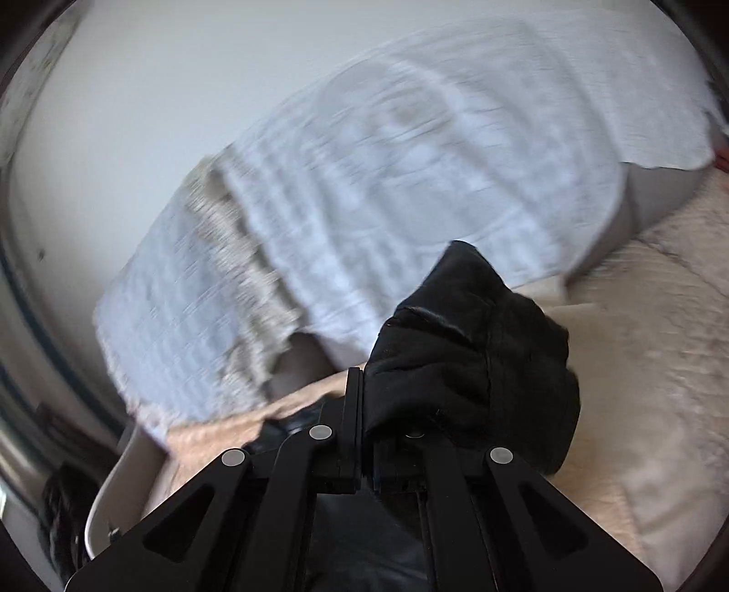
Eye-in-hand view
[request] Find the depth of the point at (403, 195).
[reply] 38.5 centimetres
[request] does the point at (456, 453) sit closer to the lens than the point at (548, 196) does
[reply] Yes
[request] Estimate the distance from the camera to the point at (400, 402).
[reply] 8.2 centimetres
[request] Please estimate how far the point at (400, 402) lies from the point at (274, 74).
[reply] 56.9 centimetres
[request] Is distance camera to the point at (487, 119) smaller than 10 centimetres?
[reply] No
